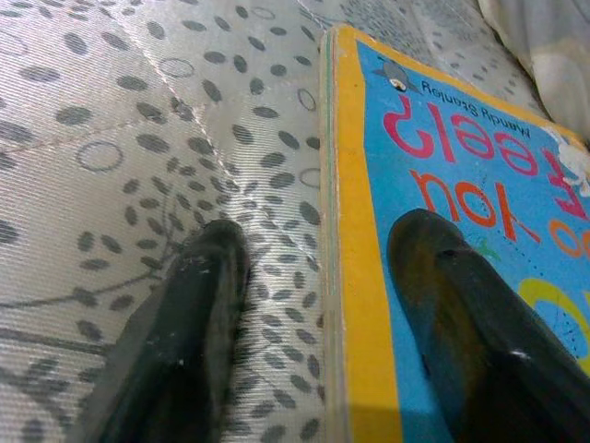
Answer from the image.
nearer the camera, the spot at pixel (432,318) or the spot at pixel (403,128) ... the spot at pixel (432,318)
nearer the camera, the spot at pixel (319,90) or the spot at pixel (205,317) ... the spot at pixel (205,317)
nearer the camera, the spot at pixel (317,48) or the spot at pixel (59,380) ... the spot at pixel (59,380)
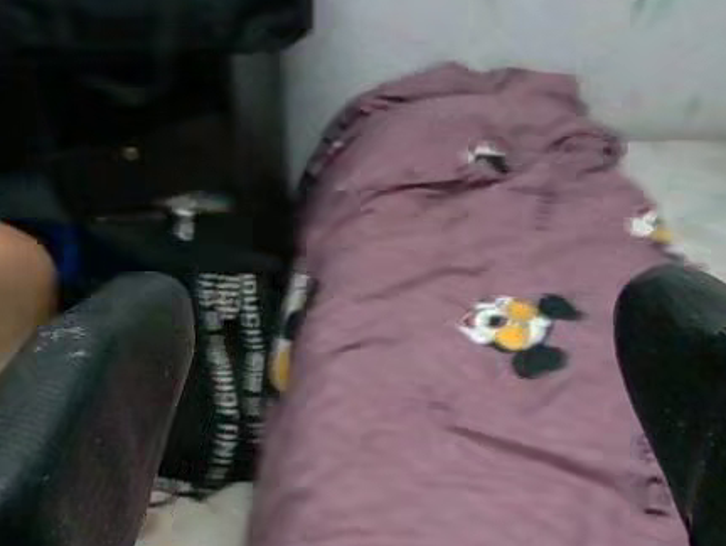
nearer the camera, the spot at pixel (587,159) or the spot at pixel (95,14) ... the spot at pixel (95,14)
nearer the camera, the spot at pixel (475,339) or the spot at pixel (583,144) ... the spot at pixel (475,339)
